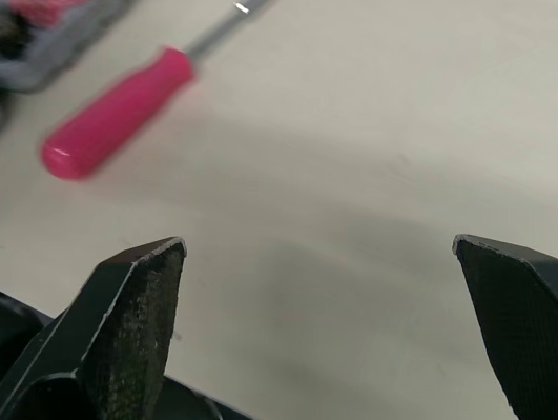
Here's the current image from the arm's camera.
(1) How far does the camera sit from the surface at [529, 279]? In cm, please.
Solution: 7.0 cm
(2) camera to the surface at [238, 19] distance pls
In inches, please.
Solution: 9.6 in
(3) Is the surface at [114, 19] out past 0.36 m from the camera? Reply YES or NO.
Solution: NO
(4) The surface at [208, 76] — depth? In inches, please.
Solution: 8.6 in
